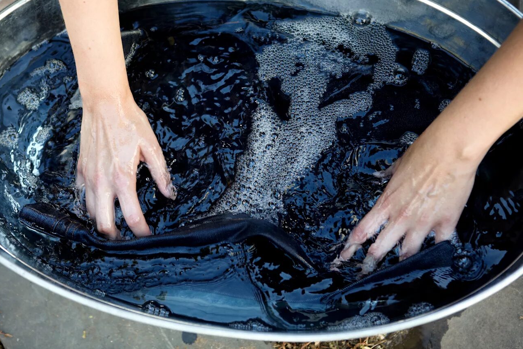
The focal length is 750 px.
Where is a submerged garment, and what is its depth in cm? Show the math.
Location: (236, 233)
Edges: (22, 218), (450, 273)
Span in pixels = √((450 - 22)² + (273 - 218)²) = 432 px
Physical span ≈ 58.0 cm
Depth = focal length · physical span / span in pixels = 750 · 58.0 / 432 = 100.7 cm
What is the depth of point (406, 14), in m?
1.184
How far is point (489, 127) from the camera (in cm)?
93.8
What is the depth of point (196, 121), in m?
1.130
